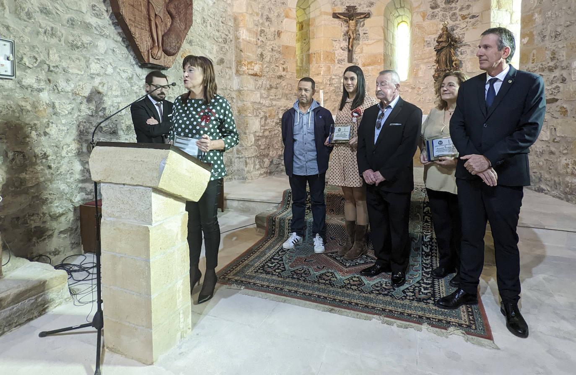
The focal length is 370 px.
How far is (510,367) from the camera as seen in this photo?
1.66 m

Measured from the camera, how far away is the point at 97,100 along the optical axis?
333 cm

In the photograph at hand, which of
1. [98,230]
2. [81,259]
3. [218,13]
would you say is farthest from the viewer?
[218,13]

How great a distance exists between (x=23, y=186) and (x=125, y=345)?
1759 mm

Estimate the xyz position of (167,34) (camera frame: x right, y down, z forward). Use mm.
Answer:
(-1363, -1724, 4129)

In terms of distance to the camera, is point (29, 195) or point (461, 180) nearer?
point (461, 180)

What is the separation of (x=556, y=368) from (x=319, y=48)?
22.8ft

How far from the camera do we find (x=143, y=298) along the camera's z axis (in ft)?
5.35

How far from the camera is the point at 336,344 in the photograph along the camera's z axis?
187 centimetres

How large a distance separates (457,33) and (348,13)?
83.2 inches

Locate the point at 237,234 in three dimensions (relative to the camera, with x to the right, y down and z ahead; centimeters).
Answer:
(-53, 49, 381)

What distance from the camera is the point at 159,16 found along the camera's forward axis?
3.96 meters

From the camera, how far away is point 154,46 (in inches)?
155

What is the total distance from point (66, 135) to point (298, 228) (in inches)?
83.5

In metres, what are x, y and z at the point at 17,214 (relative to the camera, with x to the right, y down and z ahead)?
(-2.01, 0.20, 2.73)

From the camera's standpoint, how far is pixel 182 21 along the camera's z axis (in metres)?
4.37

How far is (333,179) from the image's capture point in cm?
300

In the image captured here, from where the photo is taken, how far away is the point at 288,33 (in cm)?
689

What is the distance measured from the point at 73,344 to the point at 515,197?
95.3 inches

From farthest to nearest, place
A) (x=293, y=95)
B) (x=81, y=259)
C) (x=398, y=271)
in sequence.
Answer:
1. (x=293, y=95)
2. (x=81, y=259)
3. (x=398, y=271)

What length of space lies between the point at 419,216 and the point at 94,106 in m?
3.13

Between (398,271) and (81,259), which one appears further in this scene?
(81,259)
